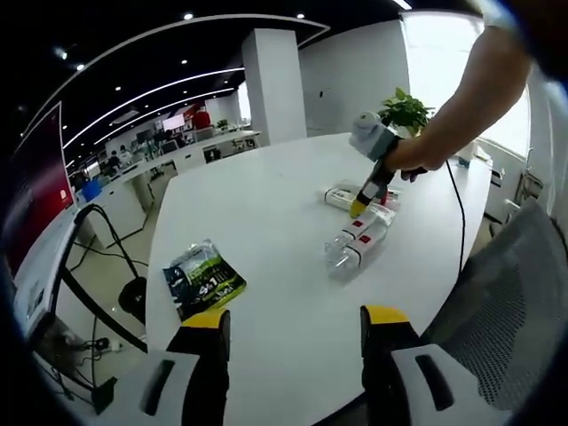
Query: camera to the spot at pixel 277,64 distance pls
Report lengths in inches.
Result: About 79.2 in from the camera.
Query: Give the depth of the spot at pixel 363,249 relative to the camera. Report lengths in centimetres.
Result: Its depth is about 25.4 cm.
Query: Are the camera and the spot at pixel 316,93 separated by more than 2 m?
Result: yes
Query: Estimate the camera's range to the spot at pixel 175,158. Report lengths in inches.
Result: The spot at pixel 175,158 sits about 71.4 in away.
